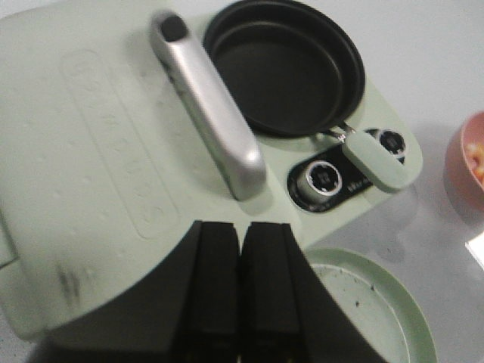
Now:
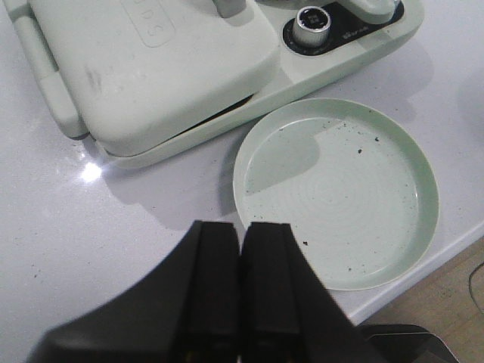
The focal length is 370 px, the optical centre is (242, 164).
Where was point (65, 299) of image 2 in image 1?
out of view
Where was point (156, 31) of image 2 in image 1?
[155, 215]
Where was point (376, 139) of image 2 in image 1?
[372, 288]
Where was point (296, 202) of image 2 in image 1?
out of view
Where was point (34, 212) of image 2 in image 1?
out of view
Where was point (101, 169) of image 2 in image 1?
hidden
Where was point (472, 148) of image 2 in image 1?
[457, 294]
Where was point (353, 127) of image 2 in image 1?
[349, 274]
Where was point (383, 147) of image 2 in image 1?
[379, 298]
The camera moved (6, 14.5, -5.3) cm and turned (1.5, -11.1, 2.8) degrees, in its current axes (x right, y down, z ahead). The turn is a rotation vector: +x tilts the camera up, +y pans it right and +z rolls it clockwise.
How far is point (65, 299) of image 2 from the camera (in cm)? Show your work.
In image 1: out of view, so can't triangulate
Depth ~ 30.6 cm
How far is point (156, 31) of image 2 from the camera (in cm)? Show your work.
In image 1: (155, 215)
Lens distortion: small
With the camera's turn undone = (155, 215) rotated by (-1.5, 11.1, -2.8) degrees = (231, 226)
Parallax in y = 226 - 31 = 195 px
Pixels from centre = 226 - 164 = 62 px
Depth = (focal length * move down - pixels from centre * move ahead) / parallax = (370 * 14.5 - 62 * (-5.3)) / 195 = (5365 - (-328.6)) / 195 = 5693.6 / 195 = 29.2 cm
